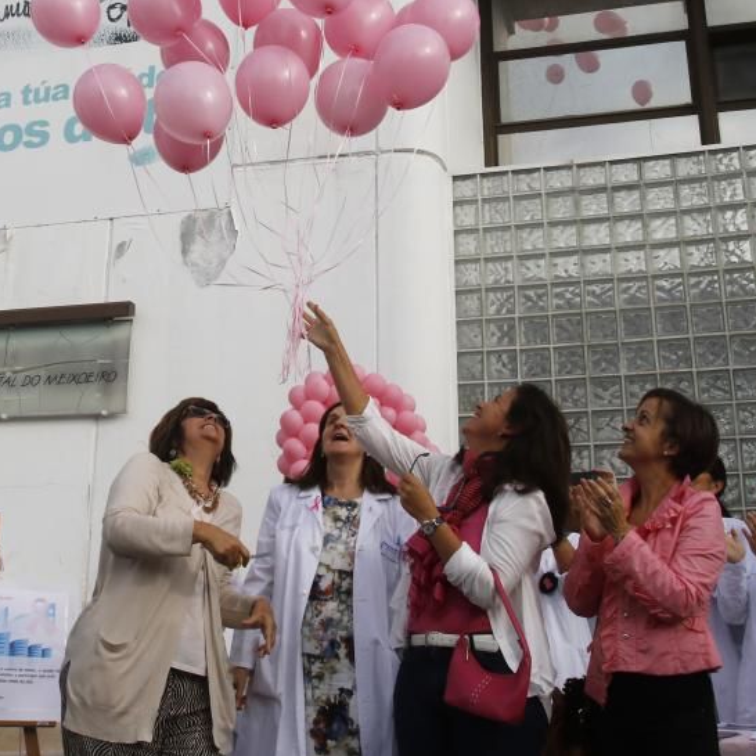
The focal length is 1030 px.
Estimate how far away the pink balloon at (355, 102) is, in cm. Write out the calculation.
Edge pixels: (351, 58), (351, 137)
Actual size: about 30.5 cm
Size in the image = 137 - 58 = 79 px
Depth = focal length * actual size / size in the image = 1030 * 30.5 / 79 = 397.7 cm
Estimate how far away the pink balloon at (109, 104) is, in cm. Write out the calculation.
Edge pixels: (109, 63), (109, 143)
Actual size: about 30.7 cm
Size in the image = 143 - 63 = 80 px
Depth = focal length * actual size / size in the image = 1030 * 30.7 / 80 = 395.3 cm
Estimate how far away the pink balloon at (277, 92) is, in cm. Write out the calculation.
Edge pixels: (272, 45), (272, 129)
Actual size: about 30.8 cm
Size in the image = 129 - 45 = 84 px
Depth = focal length * actual size / size in the image = 1030 * 30.8 / 84 = 377.7 cm
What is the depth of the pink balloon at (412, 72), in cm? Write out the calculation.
Edge pixels: (411, 23), (411, 110)
Actual size: about 31.0 cm
Size in the image = 110 - 23 = 87 px
Depth = focal length * actual size / size in the image = 1030 * 31.0 / 87 = 367.0 cm
